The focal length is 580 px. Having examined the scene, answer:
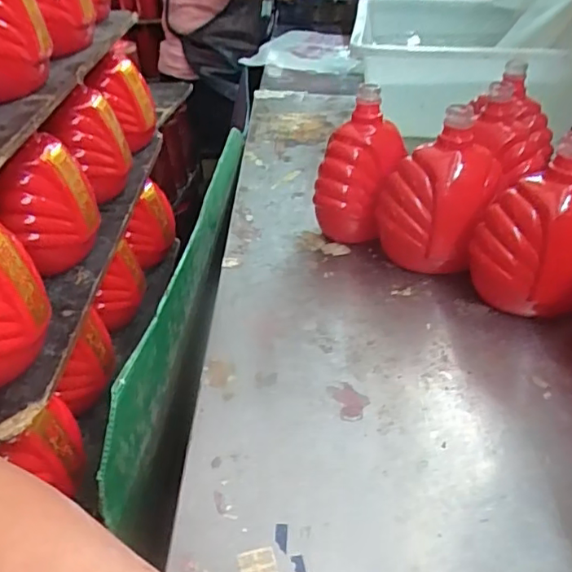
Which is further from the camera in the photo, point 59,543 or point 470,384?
point 470,384

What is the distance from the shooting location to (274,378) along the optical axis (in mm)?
487

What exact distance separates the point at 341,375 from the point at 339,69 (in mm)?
697

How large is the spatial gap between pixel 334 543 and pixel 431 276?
1.020 ft

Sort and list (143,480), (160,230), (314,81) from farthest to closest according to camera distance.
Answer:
(314,81) → (160,230) → (143,480)

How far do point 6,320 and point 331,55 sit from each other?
0.763 m

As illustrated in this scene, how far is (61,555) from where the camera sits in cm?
24.1

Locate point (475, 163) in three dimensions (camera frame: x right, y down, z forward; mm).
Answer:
(180, -117, 554)

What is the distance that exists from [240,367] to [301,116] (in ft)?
1.680

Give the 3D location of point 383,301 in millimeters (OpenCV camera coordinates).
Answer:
(95, 15, 568)

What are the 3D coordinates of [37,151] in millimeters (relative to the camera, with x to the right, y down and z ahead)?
(-233, -126, 545)

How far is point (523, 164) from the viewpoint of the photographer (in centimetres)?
59.6

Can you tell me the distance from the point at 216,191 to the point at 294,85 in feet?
1.114

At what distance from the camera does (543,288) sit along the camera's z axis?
501 millimetres

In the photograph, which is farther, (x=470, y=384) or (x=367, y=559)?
(x=470, y=384)

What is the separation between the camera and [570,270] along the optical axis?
0.494 m

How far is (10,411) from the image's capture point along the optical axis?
0.446 meters

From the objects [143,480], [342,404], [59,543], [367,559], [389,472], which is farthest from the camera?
[143,480]

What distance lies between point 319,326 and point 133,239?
0.418m

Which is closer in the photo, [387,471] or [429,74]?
[387,471]

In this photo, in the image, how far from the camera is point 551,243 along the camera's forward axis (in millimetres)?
503

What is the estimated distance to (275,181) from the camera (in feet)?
2.504

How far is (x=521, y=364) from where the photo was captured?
494mm
